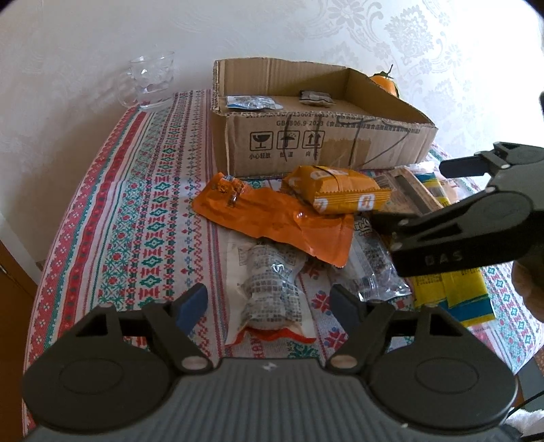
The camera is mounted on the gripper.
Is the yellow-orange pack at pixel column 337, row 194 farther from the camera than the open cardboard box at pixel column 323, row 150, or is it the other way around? open cardboard box
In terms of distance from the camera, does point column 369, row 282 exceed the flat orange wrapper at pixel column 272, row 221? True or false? false
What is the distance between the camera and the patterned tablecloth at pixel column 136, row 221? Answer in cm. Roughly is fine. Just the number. 20
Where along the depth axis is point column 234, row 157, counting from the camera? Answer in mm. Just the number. 218
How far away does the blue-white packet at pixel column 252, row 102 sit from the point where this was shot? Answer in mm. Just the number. 311
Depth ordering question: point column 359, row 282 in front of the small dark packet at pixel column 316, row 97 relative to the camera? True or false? true
